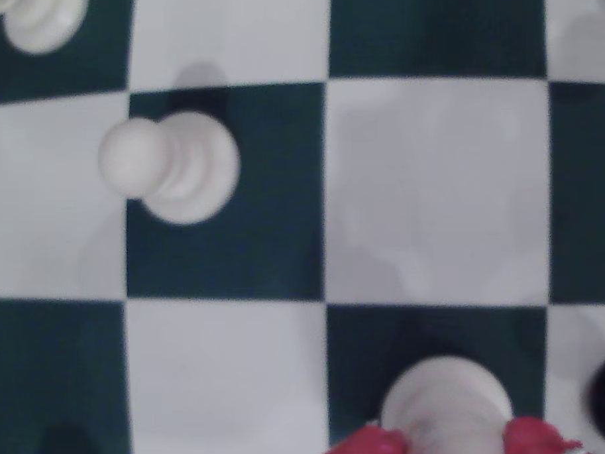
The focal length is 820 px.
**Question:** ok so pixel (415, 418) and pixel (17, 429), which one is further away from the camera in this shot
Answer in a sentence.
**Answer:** The more distant is pixel (17, 429).

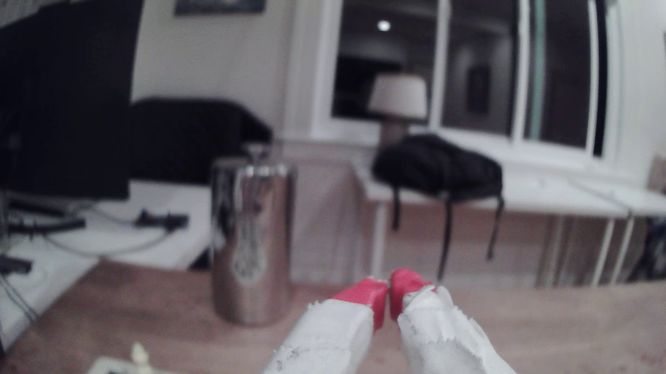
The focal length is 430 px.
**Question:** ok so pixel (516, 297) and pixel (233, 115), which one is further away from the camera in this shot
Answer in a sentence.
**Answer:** The more distant is pixel (233, 115).

